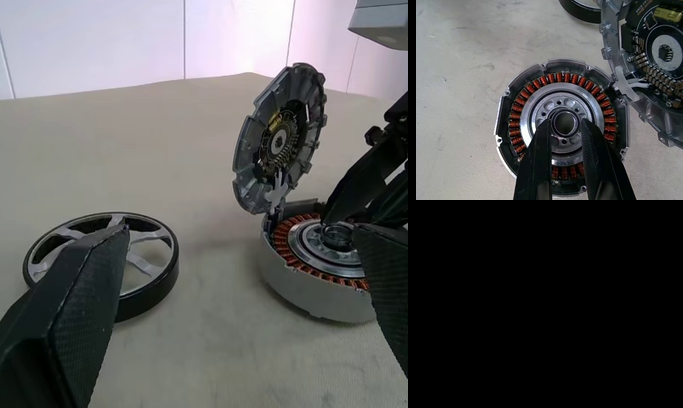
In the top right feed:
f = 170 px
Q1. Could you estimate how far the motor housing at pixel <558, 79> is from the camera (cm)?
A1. 12.7 centimetres

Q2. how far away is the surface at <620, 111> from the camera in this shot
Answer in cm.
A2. 11.6 centimetres

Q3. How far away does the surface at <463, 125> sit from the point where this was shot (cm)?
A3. 14.5 centimetres

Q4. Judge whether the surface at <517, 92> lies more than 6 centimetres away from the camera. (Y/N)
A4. Y

